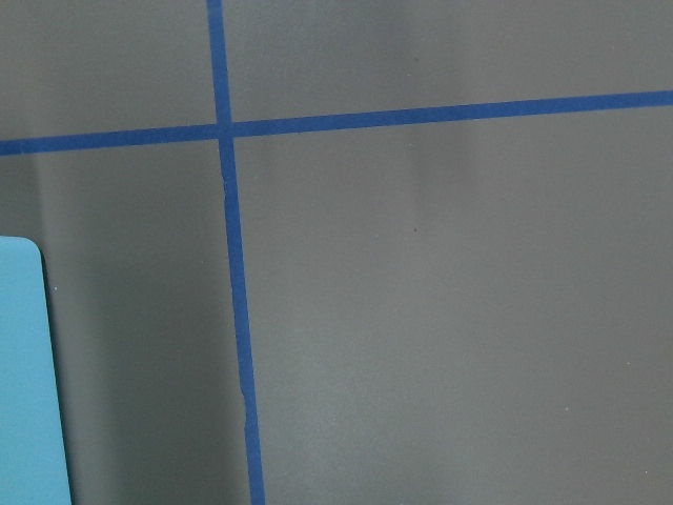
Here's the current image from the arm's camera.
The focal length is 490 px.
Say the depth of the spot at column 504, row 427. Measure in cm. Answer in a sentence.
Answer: The photo places the spot at column 504, row 427 at a depth of 34.1cm.
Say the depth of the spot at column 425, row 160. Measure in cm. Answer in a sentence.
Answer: The photo places the spot at column 425, row 160 at a depth of 32.3cm.
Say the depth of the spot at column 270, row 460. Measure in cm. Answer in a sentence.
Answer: The photo places the spot at column 270, row 460 at a depth of 33.9cm.
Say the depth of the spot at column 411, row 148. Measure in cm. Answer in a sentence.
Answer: The photo places the spot at column 411, row 148 at a depth of 32.3cm.
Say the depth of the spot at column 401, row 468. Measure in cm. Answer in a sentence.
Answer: The photo places the spot at column 401, row 468 at a depth of 34.2cm.
